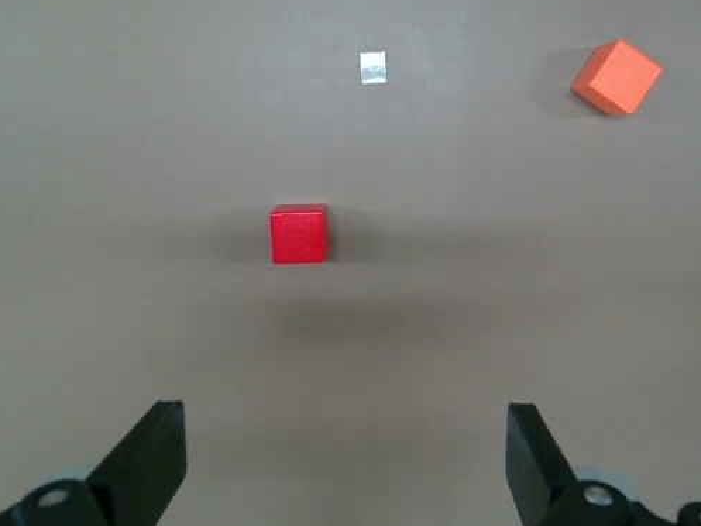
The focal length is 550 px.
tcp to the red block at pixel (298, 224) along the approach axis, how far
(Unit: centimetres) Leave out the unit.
34.3
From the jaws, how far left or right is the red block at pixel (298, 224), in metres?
0.068 left
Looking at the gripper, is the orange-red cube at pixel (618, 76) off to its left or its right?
right
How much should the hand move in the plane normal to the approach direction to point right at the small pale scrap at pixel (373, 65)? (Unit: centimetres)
0.1 right, 16.9 up
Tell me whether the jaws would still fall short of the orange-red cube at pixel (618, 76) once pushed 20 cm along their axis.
yes
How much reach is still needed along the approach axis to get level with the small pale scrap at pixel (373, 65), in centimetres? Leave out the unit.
38.3
